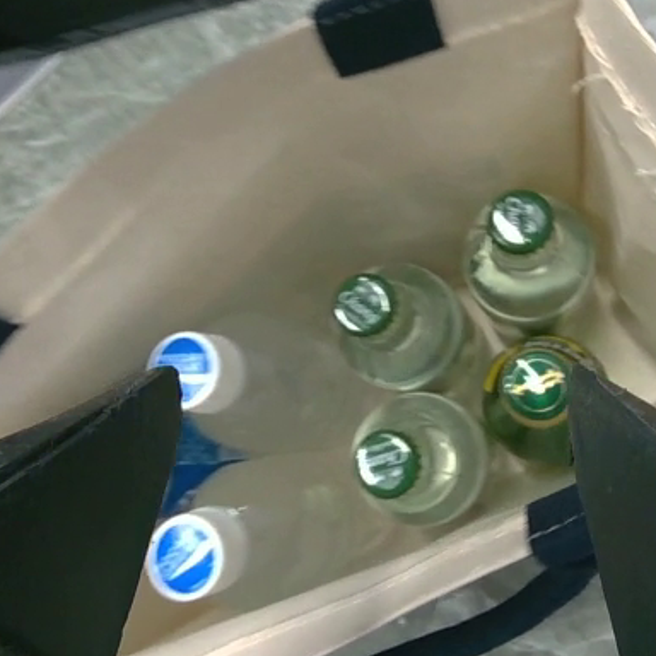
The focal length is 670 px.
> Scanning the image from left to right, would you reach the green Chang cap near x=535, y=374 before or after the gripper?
after
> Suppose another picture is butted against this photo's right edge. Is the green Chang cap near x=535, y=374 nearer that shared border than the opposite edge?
yes
